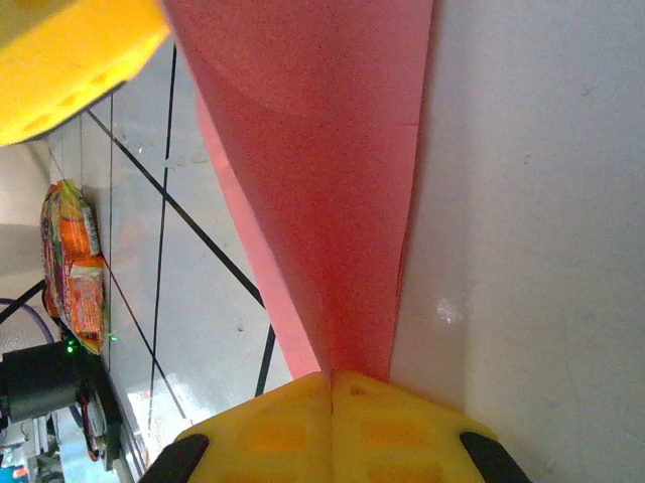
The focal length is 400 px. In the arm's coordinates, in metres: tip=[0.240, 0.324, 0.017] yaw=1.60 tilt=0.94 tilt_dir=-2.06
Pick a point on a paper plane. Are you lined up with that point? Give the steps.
Paper plane: pixel (323, 181)
Where the gripper would land if it went straight down: (352, 384)
Gap right in the image ≈ 0.000 m
Gap up in the image ≈ 0.049 m
Image right, in the arm's axes = (cos(yaw), sin(yaw)) = (cos(1.60), sin(1.60)) = (-0.029, 1.000)
Image up, in the arm's axes = (-sin(yaw), cos(yaw)) = (-1.000, -0.029)
Move = gap right × image right + gap up × image up = 0.000 × (-0.029, 1.000) + 0.049 × (-1.000, -0.029) = (-0.049, -0.001) m
Target = tip + move = (0.240, 0.324) + (-0.049, -0.001) = (0.191, 0.323) m
Distance to move = √((-0.049)² + (-0.001)²) = 0.049 m
Lined up (within 0.02 m)? 0.049 ≥ 0.02, so no
